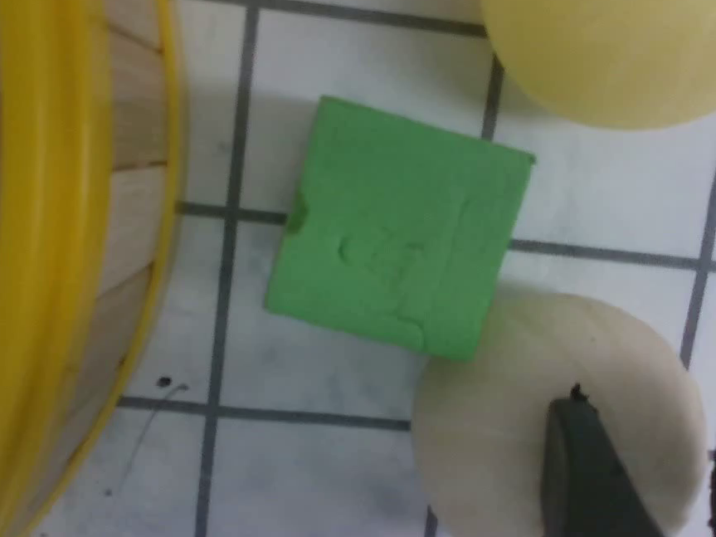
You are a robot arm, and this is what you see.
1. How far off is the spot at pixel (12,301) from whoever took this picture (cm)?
About 8.0 cm.
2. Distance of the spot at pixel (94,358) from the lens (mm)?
Around 106 mm.
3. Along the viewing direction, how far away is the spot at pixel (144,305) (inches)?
It's about 5.1 in away.
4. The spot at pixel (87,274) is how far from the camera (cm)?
8.7 cm, roughly.
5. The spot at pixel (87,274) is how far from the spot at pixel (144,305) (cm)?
4.4 cm
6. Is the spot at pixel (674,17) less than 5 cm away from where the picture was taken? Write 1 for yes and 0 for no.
0
